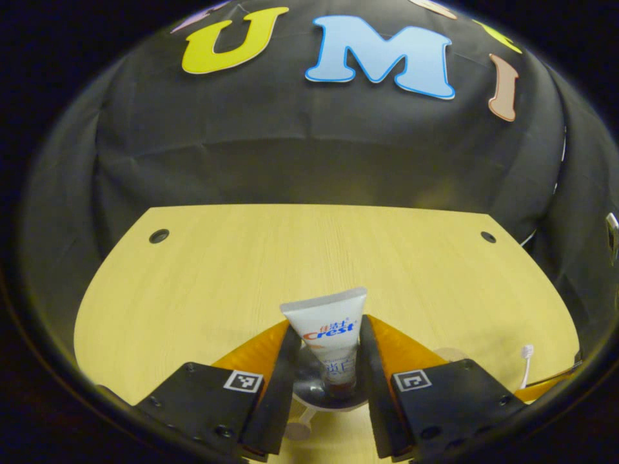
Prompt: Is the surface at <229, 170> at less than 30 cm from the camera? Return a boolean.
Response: false

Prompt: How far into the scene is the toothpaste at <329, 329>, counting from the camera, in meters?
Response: 0.10

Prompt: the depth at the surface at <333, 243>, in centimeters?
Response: 44

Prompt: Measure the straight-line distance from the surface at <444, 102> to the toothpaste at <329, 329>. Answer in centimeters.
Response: 72

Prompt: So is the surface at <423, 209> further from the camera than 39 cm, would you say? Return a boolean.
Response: true

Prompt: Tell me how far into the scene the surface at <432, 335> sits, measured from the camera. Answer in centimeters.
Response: 23

